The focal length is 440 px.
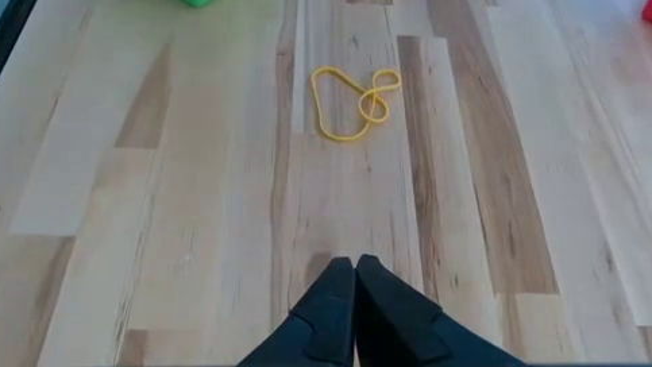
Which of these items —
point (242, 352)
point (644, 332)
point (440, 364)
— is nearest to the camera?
point (440, 364)

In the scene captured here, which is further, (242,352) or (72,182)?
(72,182)

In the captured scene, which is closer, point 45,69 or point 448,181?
point 448,181

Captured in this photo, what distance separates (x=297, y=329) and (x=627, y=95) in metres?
0.412

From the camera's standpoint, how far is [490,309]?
0.880 ft

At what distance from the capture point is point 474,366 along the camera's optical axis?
5.7 centimetres

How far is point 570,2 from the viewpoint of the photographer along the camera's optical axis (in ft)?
1.421

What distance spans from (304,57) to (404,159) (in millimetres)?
124

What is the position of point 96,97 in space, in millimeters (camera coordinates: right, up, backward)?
(-174, 65, -329)

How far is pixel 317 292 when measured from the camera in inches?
3.15

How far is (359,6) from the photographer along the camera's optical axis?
1.335ft

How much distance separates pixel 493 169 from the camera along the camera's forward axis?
323 millimetres

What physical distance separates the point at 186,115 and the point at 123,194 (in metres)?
0.077

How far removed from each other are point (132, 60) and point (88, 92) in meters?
0.045

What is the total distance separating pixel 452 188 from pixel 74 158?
26.5 centimetres

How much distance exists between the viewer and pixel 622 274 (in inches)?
11.31

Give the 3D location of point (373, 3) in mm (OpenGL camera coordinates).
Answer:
(43, 166, -409)

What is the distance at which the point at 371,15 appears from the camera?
1.314 ft

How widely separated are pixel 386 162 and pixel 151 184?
0.541ft

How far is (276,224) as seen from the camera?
286 millimetres

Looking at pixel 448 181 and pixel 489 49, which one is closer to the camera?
pixel 448 181

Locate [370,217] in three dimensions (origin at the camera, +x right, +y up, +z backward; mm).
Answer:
(30, -23, -294)

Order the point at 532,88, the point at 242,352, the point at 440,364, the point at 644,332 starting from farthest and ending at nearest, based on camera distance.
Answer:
the point at 532,88 > the point at 644,332 > the point at 242,352 > the point at 440,364
